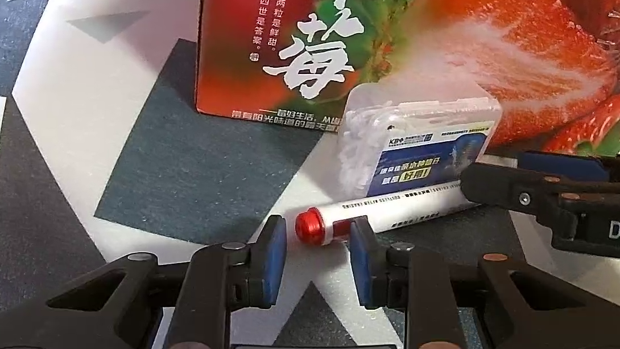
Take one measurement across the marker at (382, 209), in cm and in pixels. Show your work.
Physical size ≈ 1.6 cm
Edge pixels: (380, 195), (387, 230)
Apparent size = √((387 - 380)² + (230 - 195)²) = 36 px
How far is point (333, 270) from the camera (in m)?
0.16
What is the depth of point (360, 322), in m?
0.15
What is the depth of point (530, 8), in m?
0.18
